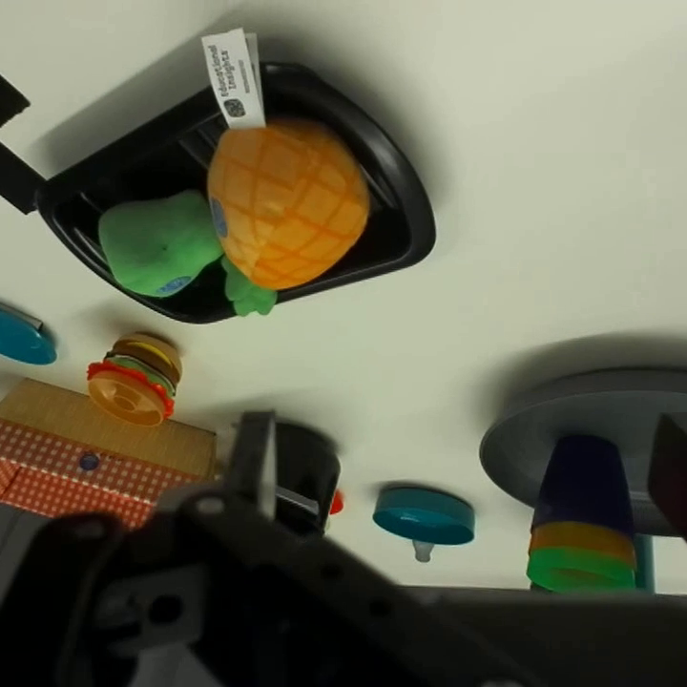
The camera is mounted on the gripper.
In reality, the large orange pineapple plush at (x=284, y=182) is 7.6 cm wide.
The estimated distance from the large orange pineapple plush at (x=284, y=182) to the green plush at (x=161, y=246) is 12.7 cm.
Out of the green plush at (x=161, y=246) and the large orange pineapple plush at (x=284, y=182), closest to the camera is the large orange pineapple plush.
